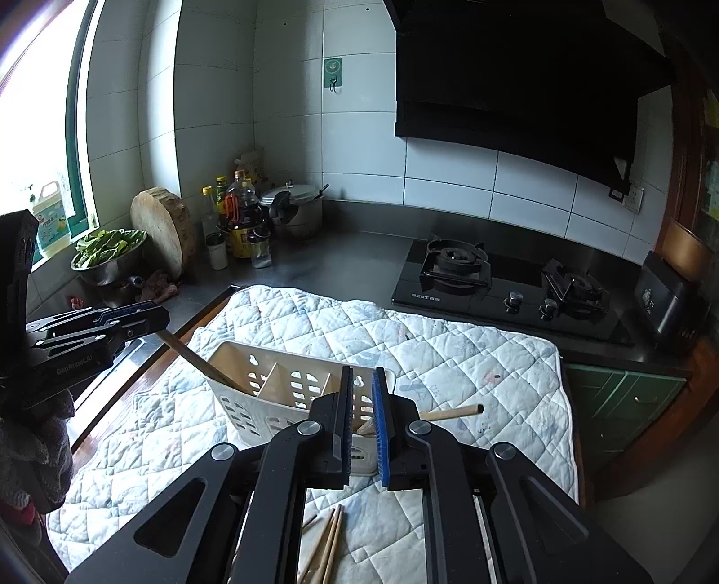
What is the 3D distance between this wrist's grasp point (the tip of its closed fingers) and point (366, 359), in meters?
0.342

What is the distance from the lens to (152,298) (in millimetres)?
625

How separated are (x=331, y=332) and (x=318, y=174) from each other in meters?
0.758

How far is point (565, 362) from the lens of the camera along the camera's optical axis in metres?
0.523

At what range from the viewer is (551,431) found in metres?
0.319

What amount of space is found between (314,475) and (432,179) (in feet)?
3.310

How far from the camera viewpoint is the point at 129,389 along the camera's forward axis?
0.382 meters

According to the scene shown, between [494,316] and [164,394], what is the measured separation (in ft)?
2.370

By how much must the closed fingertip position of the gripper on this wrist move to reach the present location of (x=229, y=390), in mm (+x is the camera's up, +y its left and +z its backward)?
(-45, 126, -109)

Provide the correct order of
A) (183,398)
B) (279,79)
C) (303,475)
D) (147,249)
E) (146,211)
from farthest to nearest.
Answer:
(279,79)
(147,249)
(146,211)
(183,398)
(303,475)

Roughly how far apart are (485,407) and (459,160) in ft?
2.688

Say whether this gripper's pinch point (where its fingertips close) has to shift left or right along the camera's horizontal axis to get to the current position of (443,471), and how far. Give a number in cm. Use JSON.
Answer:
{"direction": "right", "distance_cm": 2.1}

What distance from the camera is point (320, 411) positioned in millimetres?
93

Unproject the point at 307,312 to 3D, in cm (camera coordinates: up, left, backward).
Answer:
(-1.4, 10.7, -58.0)

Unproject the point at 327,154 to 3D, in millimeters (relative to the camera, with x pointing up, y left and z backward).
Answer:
(584, 118, -953)

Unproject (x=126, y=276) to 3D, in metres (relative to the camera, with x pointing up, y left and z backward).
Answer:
(0.086, 0.674, -0.590)

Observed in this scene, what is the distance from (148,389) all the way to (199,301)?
317 mm

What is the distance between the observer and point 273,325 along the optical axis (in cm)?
54.0

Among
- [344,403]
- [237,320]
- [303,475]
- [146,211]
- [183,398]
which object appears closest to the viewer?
[303,475]

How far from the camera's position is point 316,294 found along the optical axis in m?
0.681

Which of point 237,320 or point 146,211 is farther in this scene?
point 146,211

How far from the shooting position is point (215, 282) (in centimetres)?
72.6

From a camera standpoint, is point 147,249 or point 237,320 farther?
point 147,249

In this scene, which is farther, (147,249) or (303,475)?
(147,249)

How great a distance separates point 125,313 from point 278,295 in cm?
47.2

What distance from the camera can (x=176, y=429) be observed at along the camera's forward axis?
1.066 feet

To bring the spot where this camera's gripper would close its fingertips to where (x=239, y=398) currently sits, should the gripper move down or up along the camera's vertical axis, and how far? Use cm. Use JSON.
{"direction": "down", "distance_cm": 5.3}
